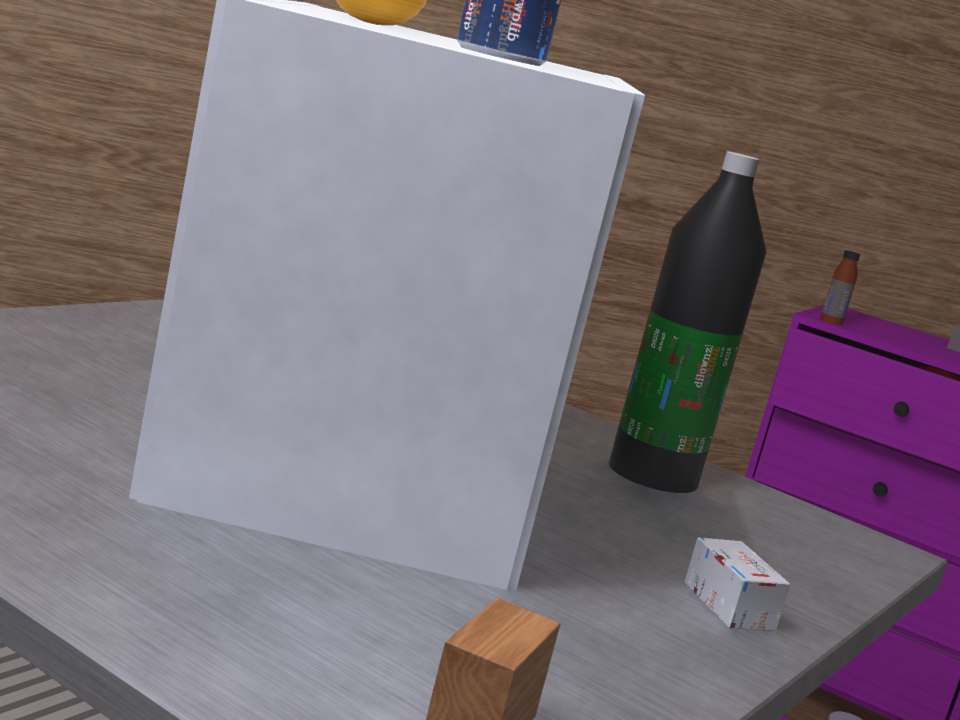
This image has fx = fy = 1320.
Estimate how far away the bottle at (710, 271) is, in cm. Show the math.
Real span ≈ 31.2 cm
Edge pixels: (648, 486), (744, 155)
Span in pixels = √((744 - 648)² + (486 - 155)²) = 345 px
Depth = focal length × real span / span in pixels = 1320 × 31.2 / 345 = 119.4 cm
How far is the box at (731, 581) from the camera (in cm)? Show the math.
Real span ≈ 8.3 cm
Edge pixels: (694, 548), (778, 622)
Span in pixels = √((778 - 694)² + (622 - 548)²) = 112 px
Depth = focal length × real span / span in pixels = 1320 × 8.3 / 112 = 97.8 cm
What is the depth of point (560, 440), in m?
1.295
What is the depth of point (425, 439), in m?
0.902
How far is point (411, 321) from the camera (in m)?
0.882
